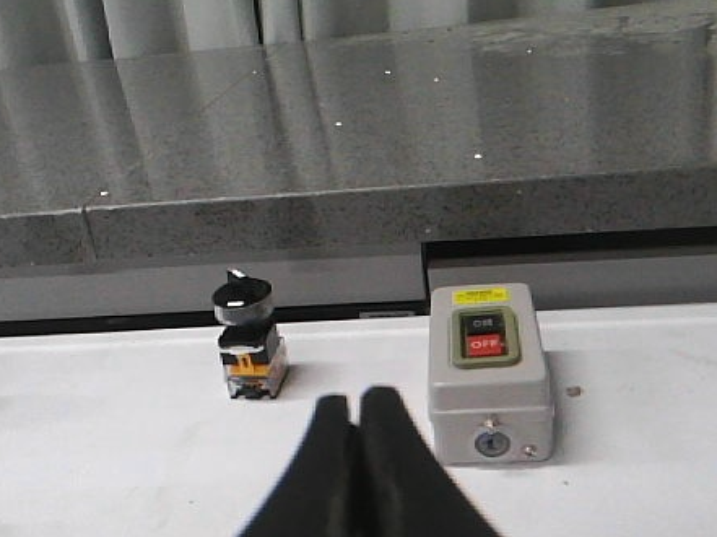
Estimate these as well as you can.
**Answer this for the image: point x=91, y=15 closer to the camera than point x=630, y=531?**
no

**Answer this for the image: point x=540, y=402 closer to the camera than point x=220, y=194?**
yes

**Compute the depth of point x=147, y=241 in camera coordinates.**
20.6 inches

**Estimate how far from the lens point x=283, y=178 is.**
20.6 inches

